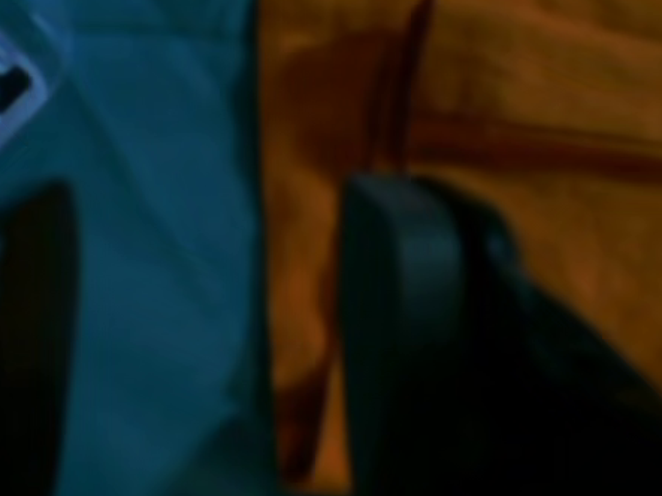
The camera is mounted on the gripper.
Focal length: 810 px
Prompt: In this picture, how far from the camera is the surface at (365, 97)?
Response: approx. 23cm

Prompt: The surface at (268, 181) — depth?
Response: approx. 22cm

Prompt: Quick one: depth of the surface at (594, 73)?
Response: approx. 23cm

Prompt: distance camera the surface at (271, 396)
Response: approx. 21cm

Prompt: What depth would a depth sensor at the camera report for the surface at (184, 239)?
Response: approx. 22cm

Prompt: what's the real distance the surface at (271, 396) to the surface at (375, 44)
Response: approx. 10cm

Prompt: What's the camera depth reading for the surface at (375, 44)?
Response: approx. 23cm

